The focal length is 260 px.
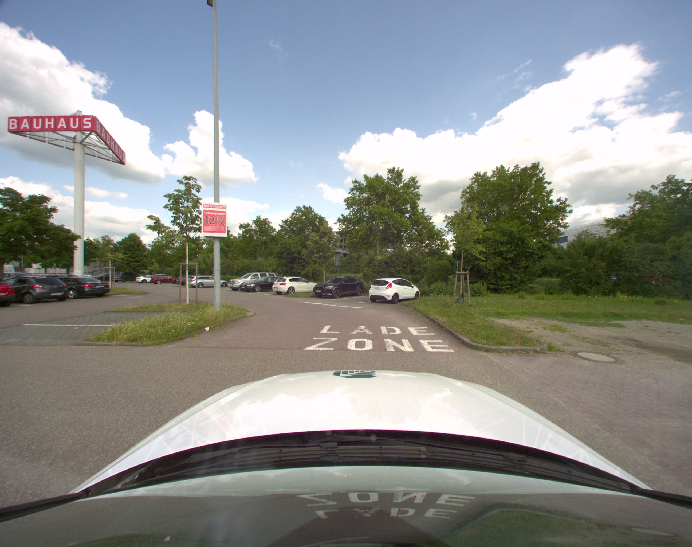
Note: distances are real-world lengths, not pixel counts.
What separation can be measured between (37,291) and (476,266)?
26687 mm

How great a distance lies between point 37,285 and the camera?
1429 centimetres

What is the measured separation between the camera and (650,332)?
264 inches

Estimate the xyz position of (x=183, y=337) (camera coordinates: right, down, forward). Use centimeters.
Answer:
(-402, 154, 620)

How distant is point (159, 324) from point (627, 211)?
4941 cm

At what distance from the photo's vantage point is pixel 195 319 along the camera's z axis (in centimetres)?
759

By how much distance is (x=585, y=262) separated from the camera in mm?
16408

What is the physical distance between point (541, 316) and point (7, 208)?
30.5 meters

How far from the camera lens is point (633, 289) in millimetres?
15286

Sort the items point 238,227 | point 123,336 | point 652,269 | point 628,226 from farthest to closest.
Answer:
point 238,227, point 628,226, point 652,269, point 123,336

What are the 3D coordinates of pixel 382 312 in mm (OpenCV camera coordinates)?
(1345, 1681, 10901)

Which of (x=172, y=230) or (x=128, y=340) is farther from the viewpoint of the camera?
(x=172, y=230)

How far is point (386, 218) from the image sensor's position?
30.7m

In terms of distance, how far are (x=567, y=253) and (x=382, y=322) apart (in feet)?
52.5

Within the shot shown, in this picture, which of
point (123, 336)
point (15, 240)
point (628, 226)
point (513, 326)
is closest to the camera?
point (123, 336)

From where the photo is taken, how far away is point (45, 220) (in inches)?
636

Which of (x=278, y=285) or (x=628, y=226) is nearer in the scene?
(x=278, y=285)

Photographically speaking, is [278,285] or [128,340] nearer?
[128,340]

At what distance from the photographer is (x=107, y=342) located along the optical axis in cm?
570

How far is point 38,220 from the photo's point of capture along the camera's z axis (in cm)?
1608

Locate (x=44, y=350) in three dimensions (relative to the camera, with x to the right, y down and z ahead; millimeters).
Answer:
(-6287, 1578, 5309)

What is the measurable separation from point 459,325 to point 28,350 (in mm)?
9622

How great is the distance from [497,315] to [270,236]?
5012 cm
